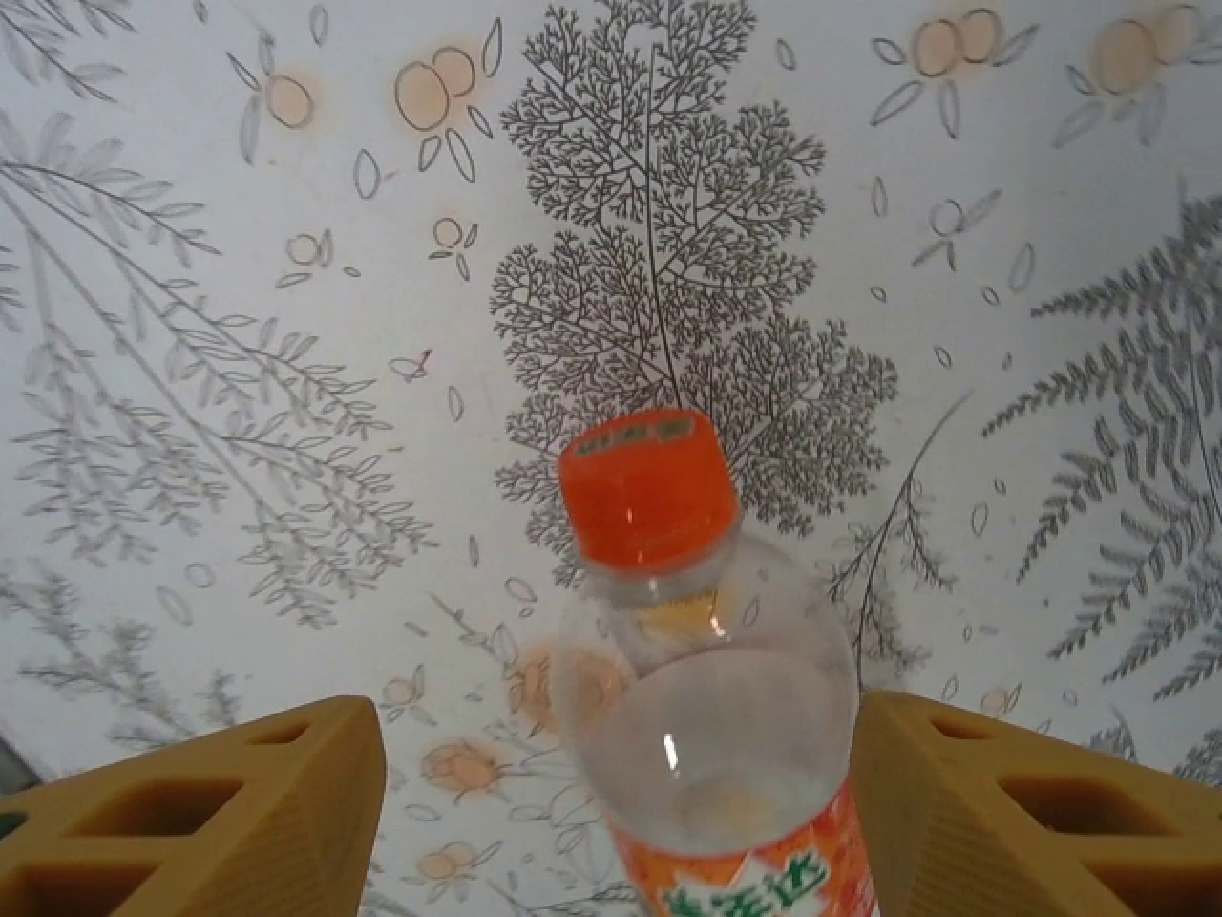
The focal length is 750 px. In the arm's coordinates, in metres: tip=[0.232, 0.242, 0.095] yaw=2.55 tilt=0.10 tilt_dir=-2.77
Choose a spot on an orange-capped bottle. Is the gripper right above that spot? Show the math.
Orange-capped bottle: pixel (707, 679)
Going straight down, the gripper lands at: (603, 568)
Gap right in the image ≈ 0.020 m
Gap up in the image ≈ -0.028 m
Image right, in the arm's axes = (cos(yaw), sin(yaw)) = (cos(2.55), sin(2.55)) = (-0.830, 0.558)
Image up, in the arm's axes = (-sin(yaw), cos(yaw)) = (-0.558, -0.830)
Move = gap right × image right + gap up × image up = 0.020 × (-0.830, 0.558) + (-0.028) × (-0.558, -0.830) = (-0.001, 0.034) m
Goal = tip + move = (0.232, 0.242) + (-0.001, 0.034) = (0.231, 0.276) m
Distance to move = √((-0.001)² + 0.034²) = 0.034 m
Lined up (within 0.02 m)? 0.034 ≥ 0.02, so no
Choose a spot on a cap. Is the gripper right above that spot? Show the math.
Cap: pixel (646, 488)
Going straight down, the gripper lands at: (603, 568)
Gap right in the image ≈ 0.007 m
Gap up in the image ≈ 0.016 m
Image right, in the arm's axes = (cos(yaw), sin(yaw)) = (cos(2.55), sin(2.55)) = (-0.830, 0.558)
Image up, in the arm's axes = (-sin(yaw), cos(yaw)) = (-0.558, -0.830)
Move = gap right × image right + gap up × image up = 0.007 × (-0.830, 0.558) + 0.016 × (-0.558, -0.830) = (-0.015, -0.009) m
Goal = tip + move = (0.232, 0.242) + (-0.015, -0.009) = (0.217, 0.233) m
Distance to move = √((-0.015)² + (-0.009)²) = 0.017 m
Lined up (within 0.02 m)? 0.017 < 0.02, so yes
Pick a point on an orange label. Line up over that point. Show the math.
Orange label: pixel (812, 874)
Going straight down, the gripper lands at: (603, 568)
Gap right in the image ≈ 0.038 m
Gap up in the image ≈ -0.061 m
Image right, in the arm's axes = (cos(yaw), sin(yaw)) = (cos(2.55), sin(2.55)) = (-0.830, 0.558)
Image up, in the arm's axes = (-sin(yaw), cos(yaw)) = (-0.558, -0.830)
Move = gap right × image right + gap up × image up = 0.038 × (-0.830, 0.558) + (-0.061) × (-0.558, -0.830) = (0.002, 0.072) m
Goal = tip + move = (0.232, 0.242) + (0.002, 0.072) = (0.234, 0.314) m
Distance to move = √(0.002² + 0.072²) = 0.072 m
Lined up before the move (within 0.02 m)? 0.072 ≥ 0.02, so no
